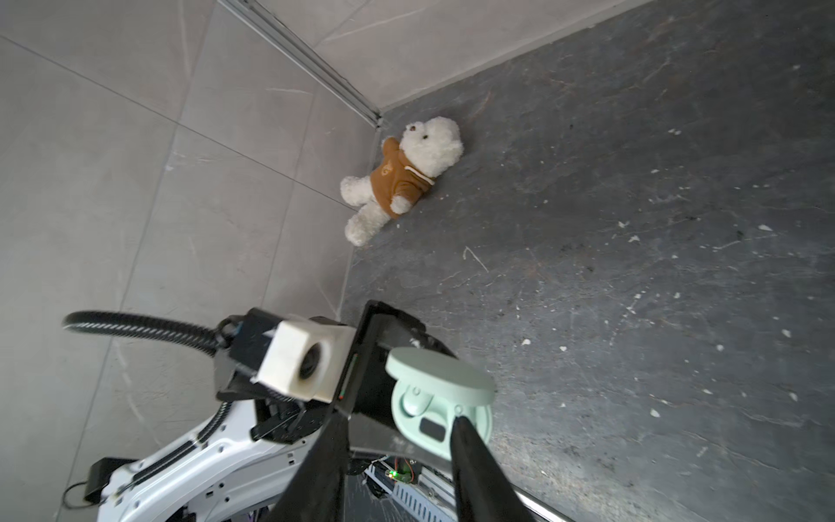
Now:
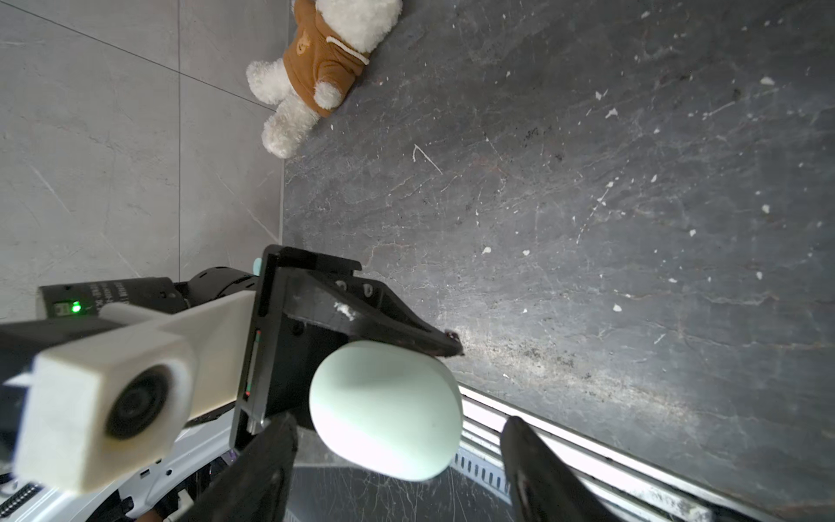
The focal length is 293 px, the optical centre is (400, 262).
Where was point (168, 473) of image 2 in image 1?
[226, 499]
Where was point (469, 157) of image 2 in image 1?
[512, 261]
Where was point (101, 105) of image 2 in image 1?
[240, 198]
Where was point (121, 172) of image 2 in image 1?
[239, 244]
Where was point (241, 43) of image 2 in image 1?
[338, 162]
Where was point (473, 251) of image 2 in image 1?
[513, 341]
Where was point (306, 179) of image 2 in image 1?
[370, 264]
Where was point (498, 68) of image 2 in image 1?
[537, 197]
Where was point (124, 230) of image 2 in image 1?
[228, 288]
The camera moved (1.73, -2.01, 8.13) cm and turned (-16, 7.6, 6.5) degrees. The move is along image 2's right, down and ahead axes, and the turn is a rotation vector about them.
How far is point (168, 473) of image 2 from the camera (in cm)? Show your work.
Same point in image 1: (226, 499)
Lens distortion: small, but non-square pixels can throw off triangulation
Depth ≈ 35.2 cm
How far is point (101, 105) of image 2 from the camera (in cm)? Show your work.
Same point in image 1: (240, 198)
Lens distortion: small, but non-square pixels can throw off triangulation
Depth ≈ 47.4 cm
